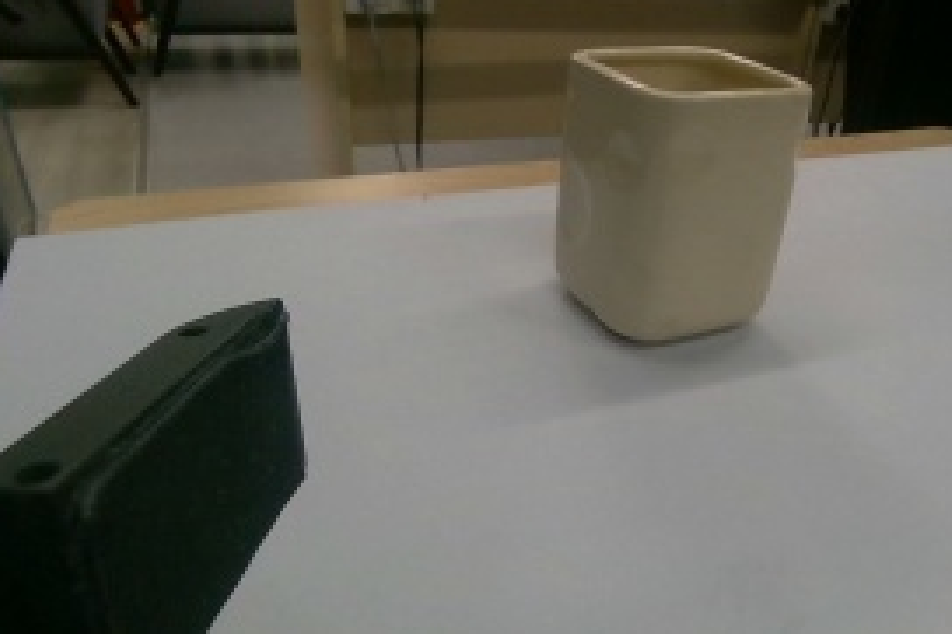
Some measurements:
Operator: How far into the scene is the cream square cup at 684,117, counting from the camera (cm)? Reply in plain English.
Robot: It's roughly 26.9cm from the lens.
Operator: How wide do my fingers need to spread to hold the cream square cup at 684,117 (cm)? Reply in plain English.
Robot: 9.3cm
